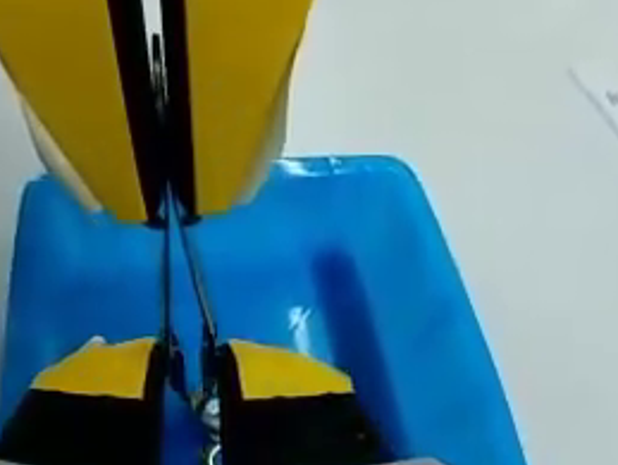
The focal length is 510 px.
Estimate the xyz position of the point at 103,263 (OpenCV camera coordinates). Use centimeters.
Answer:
(-6.7, 1.2, 15.9)

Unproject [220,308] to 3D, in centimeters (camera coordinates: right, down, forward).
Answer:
(-3.0, 2.8, 17.6)

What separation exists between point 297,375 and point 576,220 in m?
0.206

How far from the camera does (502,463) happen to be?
114 mm

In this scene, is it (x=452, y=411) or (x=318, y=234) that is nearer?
(x=452, y=411)

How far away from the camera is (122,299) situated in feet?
0.550

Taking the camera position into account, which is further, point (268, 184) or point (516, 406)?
point (516, 406)

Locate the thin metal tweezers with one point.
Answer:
(175, 275)

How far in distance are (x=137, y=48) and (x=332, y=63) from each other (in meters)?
0.244

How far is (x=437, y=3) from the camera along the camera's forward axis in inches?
13.93

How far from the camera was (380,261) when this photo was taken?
0.573ft

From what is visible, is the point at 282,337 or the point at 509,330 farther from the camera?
the point at 509,330

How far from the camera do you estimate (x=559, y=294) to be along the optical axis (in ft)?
0.697

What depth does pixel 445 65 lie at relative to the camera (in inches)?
11.86

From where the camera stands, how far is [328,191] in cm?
16.5

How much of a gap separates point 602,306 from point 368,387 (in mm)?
127

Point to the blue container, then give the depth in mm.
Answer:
(385, 296), 172 mm

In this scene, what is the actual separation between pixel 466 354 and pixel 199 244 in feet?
0.306

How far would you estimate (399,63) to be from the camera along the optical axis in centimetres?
29.4
